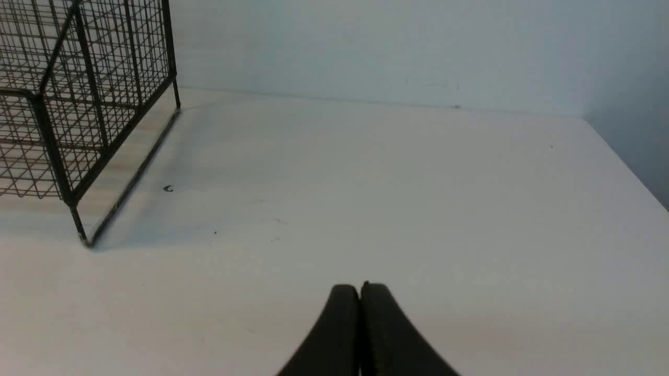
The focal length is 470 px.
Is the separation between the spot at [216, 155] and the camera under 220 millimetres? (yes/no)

no

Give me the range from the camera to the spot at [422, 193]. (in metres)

about 0.425 metres

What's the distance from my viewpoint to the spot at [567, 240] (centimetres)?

about 38.6 centimetres

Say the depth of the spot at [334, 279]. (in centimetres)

about 33.2 centimetres

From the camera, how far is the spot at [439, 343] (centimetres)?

about 29.3 centimetres

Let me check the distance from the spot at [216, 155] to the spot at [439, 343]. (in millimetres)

about 270 millimetres

